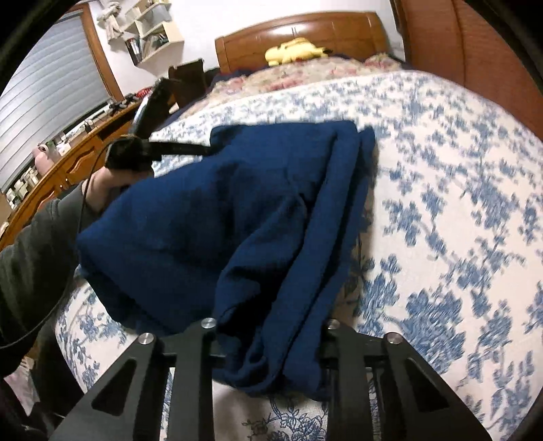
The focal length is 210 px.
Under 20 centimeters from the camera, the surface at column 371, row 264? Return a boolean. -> True
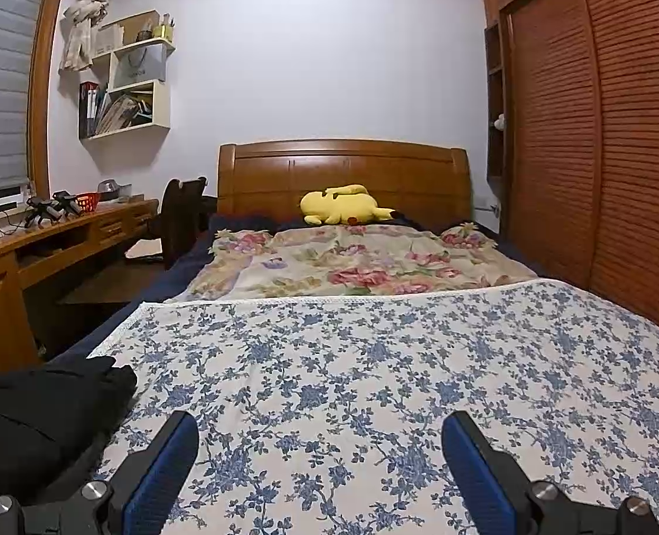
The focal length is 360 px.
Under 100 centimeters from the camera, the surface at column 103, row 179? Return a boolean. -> False
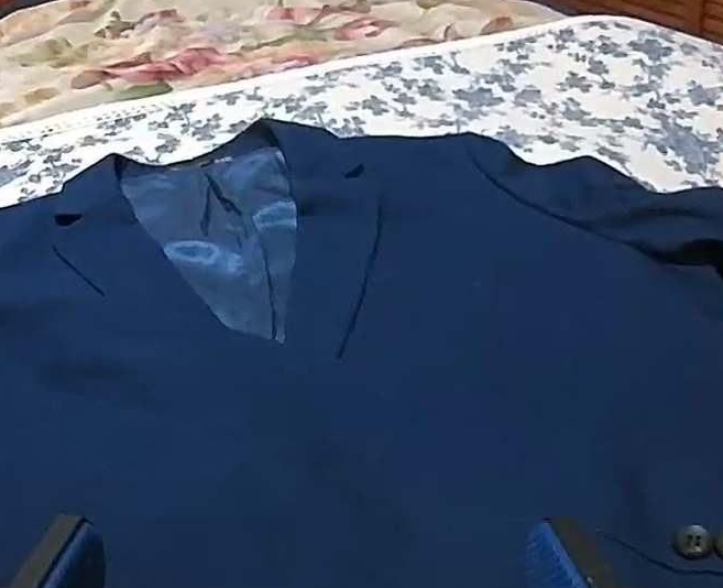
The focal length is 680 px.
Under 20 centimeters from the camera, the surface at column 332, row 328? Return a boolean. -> False
